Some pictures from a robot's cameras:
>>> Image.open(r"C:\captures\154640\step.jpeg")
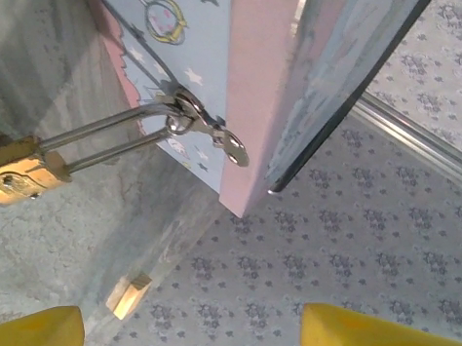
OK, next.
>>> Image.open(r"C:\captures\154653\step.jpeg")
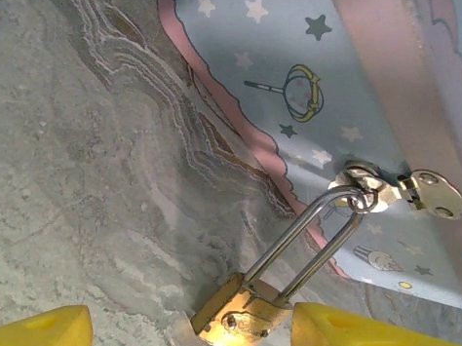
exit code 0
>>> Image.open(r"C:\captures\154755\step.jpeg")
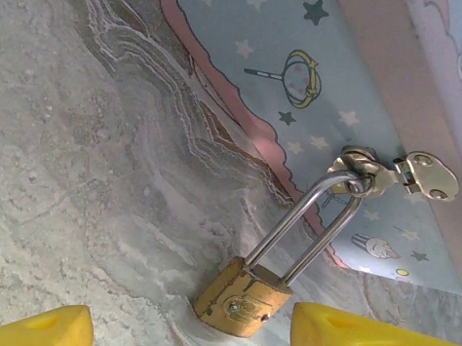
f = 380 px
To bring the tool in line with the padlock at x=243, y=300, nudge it right.
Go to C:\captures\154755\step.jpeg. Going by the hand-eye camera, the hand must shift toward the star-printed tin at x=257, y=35 up.
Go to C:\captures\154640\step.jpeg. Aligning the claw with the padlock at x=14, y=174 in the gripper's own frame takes 0.06 meters left and 0.02 meters up.
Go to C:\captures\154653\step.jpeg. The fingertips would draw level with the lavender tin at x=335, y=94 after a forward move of 0.04 meters.
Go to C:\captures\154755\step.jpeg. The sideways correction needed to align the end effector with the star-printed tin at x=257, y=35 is 0.02 meters right.
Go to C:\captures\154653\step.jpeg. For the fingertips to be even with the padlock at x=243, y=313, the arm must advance 0.03 meters.
